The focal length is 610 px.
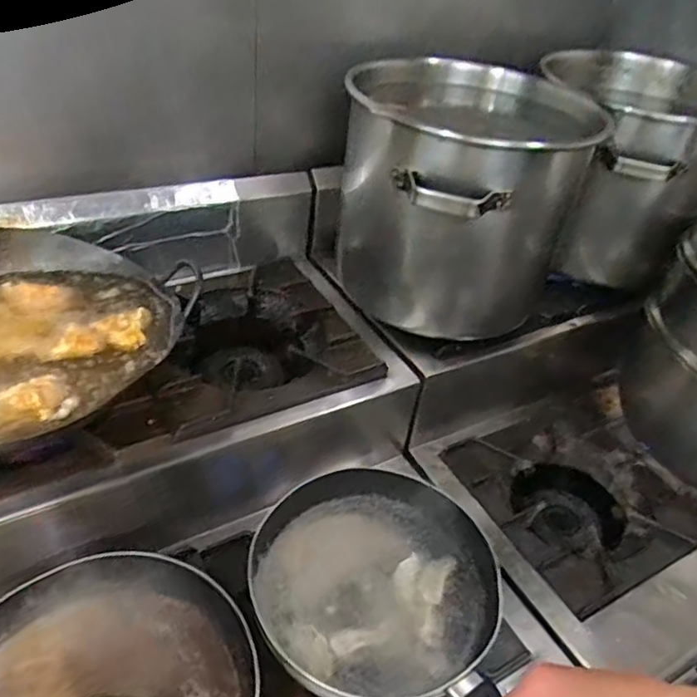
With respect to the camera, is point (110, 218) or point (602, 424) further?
point (602, 424)

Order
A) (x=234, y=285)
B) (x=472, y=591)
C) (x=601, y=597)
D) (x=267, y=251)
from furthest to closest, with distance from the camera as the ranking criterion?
(x=267, y=251)
(x=234, y=285)
(x=601, y=597)
(x=472, y=591)

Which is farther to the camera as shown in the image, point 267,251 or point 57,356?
point 267,251

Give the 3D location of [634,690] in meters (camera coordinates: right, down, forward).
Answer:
(0.167, 0.200, 0.357)

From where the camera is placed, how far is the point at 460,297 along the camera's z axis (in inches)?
37.04

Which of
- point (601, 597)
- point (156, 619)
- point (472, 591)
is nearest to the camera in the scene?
point (156, 619)

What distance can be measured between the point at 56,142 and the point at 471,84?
1.955 ft

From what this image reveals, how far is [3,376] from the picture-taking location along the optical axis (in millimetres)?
636

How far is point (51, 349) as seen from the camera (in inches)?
26.60

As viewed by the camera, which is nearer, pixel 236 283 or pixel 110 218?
pixel 110 218

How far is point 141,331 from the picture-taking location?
71.0 centimetres

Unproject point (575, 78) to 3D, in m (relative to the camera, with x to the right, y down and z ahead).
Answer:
(0.363, -0.432, 0.979)

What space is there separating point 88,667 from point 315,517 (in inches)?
11.79

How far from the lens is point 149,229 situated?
2.861 feet

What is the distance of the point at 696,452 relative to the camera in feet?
3.043

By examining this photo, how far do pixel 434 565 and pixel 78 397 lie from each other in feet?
1.470

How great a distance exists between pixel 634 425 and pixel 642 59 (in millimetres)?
584

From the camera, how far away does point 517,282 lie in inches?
36.58

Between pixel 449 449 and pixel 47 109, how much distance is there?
0.758 metres

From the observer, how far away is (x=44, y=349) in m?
0.676

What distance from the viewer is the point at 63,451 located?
66.7 cm

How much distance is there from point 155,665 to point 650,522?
0.693 metres

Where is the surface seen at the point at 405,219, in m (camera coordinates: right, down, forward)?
(0.077, -0.173, 0.819)
